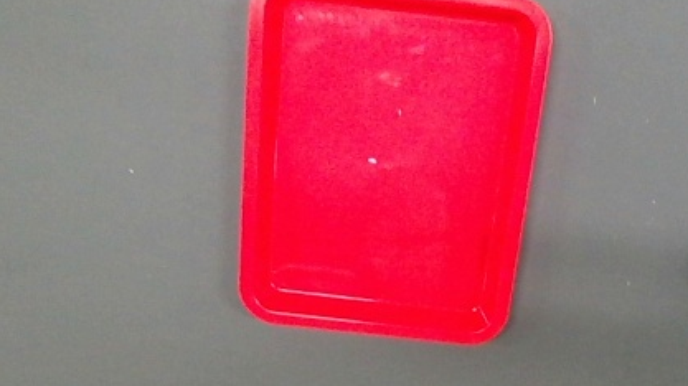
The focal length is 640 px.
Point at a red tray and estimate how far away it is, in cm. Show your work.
Pixel: (388, 157)
Edge pixels: (243, 141), (531, 174)
Span in the image = sqrt((531 - 243)**2 + (174 - 141)**2) = 290 px
True span ~ 26.8 cm
Distance = focal length * true span / span in the image = 640 * 26.8 / 290 = 59.1 cm
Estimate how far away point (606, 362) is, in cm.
66.5
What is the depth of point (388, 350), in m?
0.664
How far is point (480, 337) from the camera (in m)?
0.638
